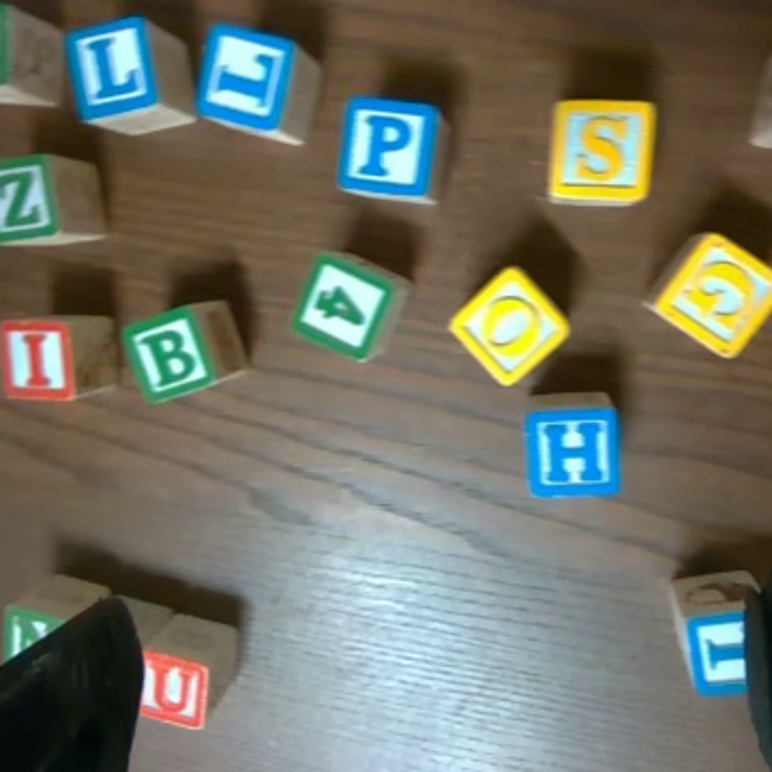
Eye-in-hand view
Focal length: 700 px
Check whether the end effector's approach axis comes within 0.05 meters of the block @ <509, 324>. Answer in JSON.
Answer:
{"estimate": true}
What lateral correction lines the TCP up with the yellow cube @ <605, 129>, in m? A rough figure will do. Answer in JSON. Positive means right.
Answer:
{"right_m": 0.06}
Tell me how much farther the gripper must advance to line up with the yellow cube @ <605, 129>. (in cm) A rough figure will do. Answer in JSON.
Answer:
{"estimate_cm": 16}
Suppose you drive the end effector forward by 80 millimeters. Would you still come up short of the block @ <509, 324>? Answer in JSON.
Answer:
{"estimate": true}
